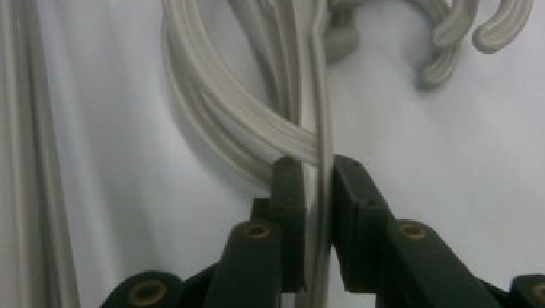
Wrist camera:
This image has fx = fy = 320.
Do you have the hooks in sight? Answer in JSON. Answer: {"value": true}
the depth at the surface at [108, 13], in mm? Answer in JSON. Answer: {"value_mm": 150}
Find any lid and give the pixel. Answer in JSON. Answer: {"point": null}
Work out how far the surface at [146, 141] is from the camera's viewpoint. Report lengths in mm. Answer in JSON. Answer: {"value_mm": 140}
